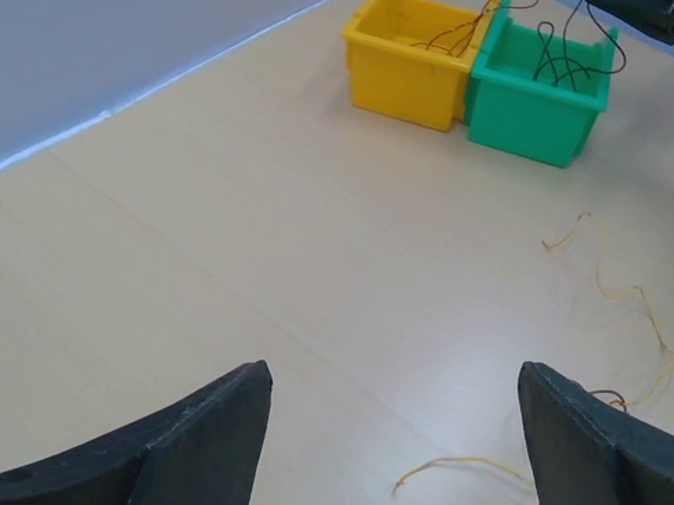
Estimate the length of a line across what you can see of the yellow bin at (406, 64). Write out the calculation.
Actual size: about 11.8 cm
Edges: (344, 27), (472, 64)
Size in the image = sqrt((472 - 344)^2 + (64 - 27)^2) = 133 px
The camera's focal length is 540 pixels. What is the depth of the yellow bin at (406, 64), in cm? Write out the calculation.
Depth = focal length * actual size / size in the image = 540 * 11.8 / 133 = 47.9 cm
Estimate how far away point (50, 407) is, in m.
0.340
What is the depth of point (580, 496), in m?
0.099
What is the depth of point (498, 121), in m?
0.503
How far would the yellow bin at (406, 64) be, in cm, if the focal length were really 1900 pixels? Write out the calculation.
Depth = focal length * actual size / size in the image = 1900 * 11.8 / 133 = 168.6 cm
